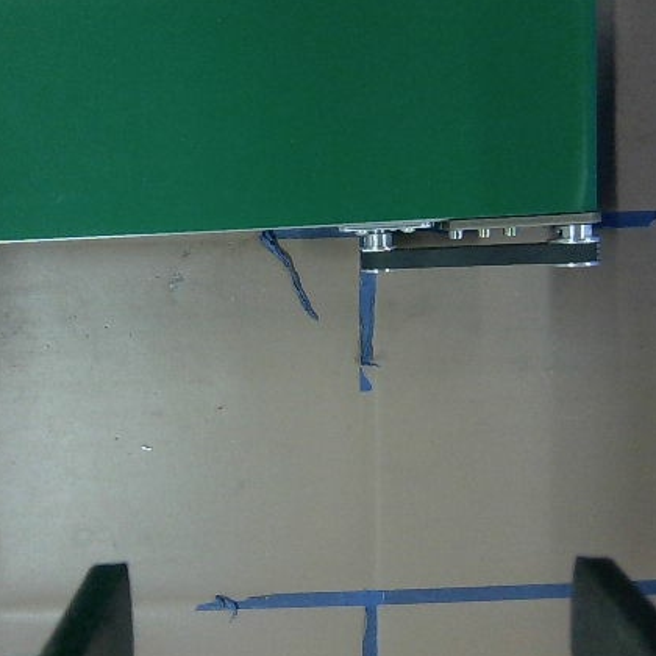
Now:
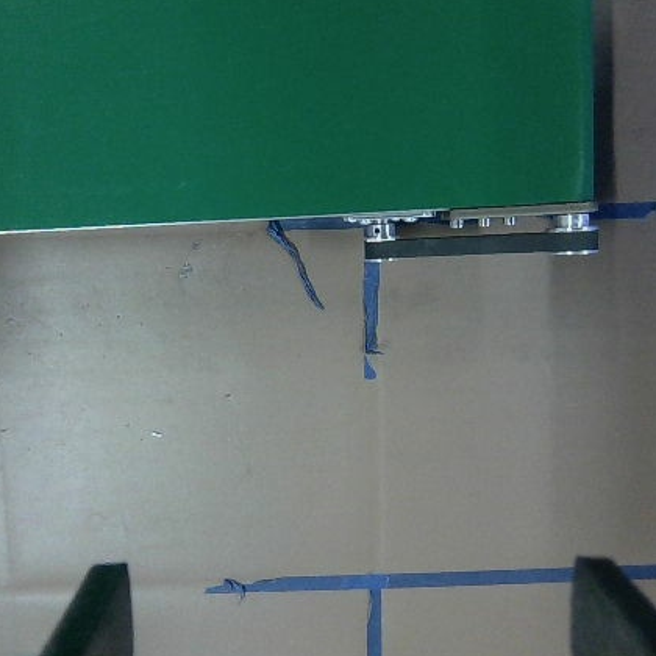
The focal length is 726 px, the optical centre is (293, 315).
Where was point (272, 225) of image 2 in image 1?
[266, 234]
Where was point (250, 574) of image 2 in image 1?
[243, 590]
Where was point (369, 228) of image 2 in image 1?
[365, 238]
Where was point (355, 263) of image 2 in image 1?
[350, 273]
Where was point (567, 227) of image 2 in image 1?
[569, 238]
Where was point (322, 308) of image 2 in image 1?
[317, 319]
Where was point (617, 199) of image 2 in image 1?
[619, 207]
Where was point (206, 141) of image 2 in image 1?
[197, 148]
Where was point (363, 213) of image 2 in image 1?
[359, 223]
